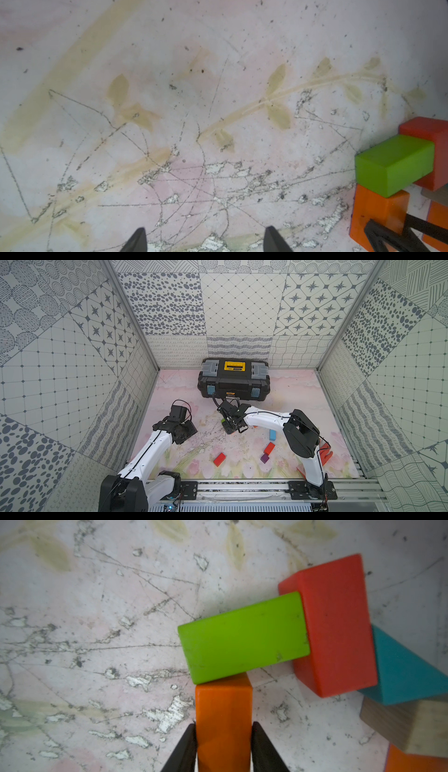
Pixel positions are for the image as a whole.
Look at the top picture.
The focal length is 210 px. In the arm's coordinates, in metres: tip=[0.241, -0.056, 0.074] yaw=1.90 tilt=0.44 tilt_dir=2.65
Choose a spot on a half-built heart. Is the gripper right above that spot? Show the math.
Half-built heart: at (437, 153)
Where the gripper would land: (179, 180)
Offset right in the picture ≈ 0.234 m
Offset up in the picture ≈ 0.005 m
Picture right, in the arm's axes = (cos(yaw), sin(yaw)) = (cos(1.90), sin(1.90)) = (-0.323, 0.946)
Picture up, in the arm's axes = (-sin(yaw), cos(yaw)) = (-0.946, -0.323)
Move = offset right · picture right + offset up · picture up = 0.234 · (-0.323, 0.946) + 0.005 · (-0.946, -0.323) = (-0.080, 0.220) m
Goal = tip + move = (0.241, -0.056) + (-0.080, 0.220) = (0.161, 0.164) m
Distance to move = √((-0.080)² + 0.220²) = 0.234 m
Lined up (within 0.02 m)? 0.234 ≥ 0.02, so no
